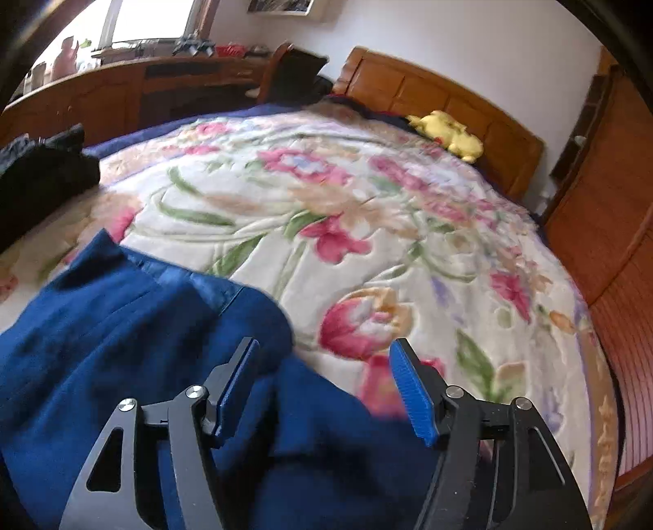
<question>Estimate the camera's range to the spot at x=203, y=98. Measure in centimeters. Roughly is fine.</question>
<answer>The spot at x=203, y=98 sits about 97 centimeters away.</answer>
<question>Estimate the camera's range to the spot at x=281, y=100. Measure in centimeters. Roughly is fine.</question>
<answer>The spot at x=281, y=100 sits about 97 centimeters away.</answer>
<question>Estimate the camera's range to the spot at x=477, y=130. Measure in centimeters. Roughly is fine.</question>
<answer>The spot at x=477, y=130 sits about 111 centimeters away.</answer>
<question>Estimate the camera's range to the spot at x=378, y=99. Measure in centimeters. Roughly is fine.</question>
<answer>The spot at x=378, y=99 sits about 125 centimeters away.</answer>
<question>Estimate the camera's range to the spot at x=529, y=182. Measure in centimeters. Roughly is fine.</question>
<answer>The spot at x=529, y=182 sits about 111 centimeters away.</answer>
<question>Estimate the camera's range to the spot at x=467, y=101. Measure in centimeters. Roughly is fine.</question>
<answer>The spot at x=467, y=101 sits about 105 centimeters away.</answer>
